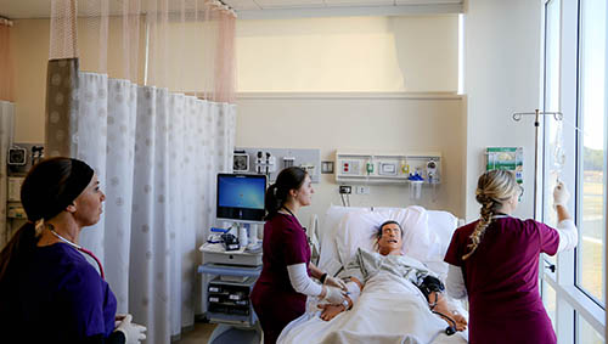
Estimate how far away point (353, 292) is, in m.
2.436
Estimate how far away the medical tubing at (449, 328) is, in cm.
204.8
